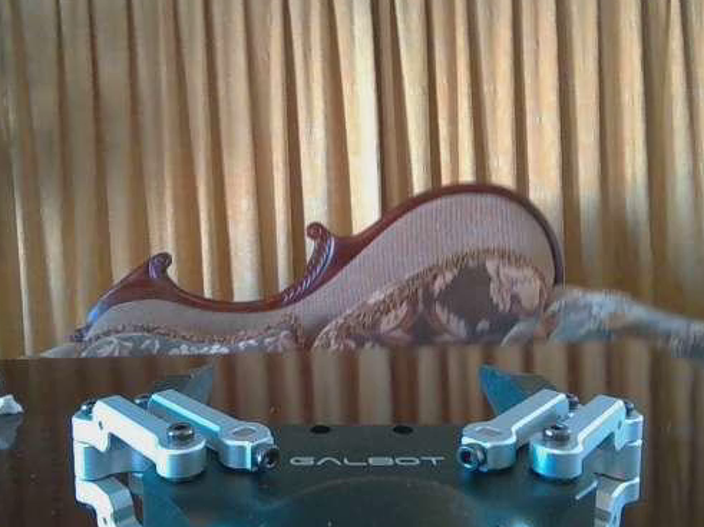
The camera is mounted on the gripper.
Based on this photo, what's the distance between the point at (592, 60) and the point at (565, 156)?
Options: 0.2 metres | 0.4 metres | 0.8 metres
0.4 metres
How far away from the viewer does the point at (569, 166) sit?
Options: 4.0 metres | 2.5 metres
2.5 metres
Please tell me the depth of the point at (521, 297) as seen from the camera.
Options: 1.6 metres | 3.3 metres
1.6 metres
